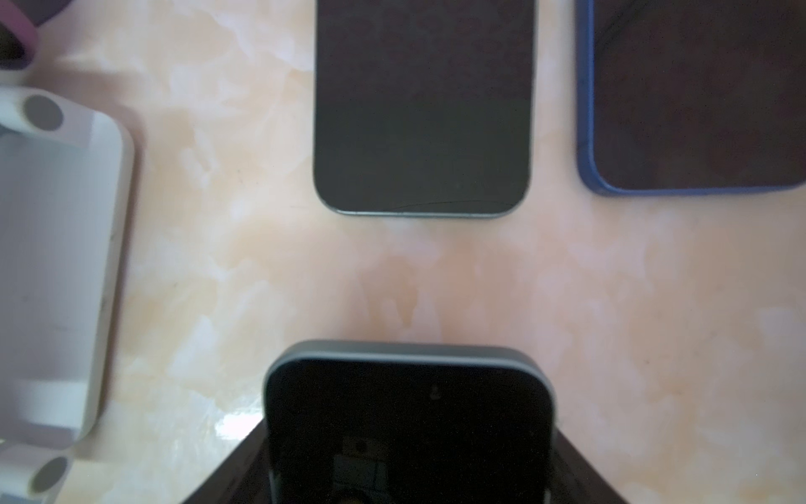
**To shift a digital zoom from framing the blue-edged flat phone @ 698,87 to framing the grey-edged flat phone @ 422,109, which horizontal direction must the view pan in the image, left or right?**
left

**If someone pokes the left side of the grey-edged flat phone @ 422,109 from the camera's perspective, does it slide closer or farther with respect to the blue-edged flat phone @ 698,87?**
closer

